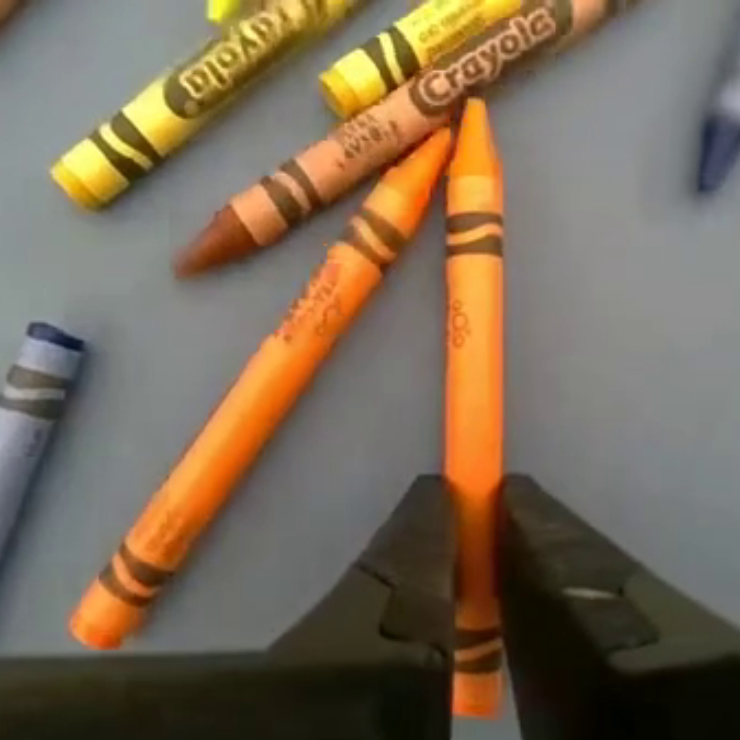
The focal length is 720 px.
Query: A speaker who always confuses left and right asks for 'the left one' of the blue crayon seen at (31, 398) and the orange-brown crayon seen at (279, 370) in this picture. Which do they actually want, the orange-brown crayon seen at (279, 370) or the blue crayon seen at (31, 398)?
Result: the orange-brown crayon
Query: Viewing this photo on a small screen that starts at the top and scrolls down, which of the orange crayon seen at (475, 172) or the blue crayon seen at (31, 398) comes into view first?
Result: the orange crayon
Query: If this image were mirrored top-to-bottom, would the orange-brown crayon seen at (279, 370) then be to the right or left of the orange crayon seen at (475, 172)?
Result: left
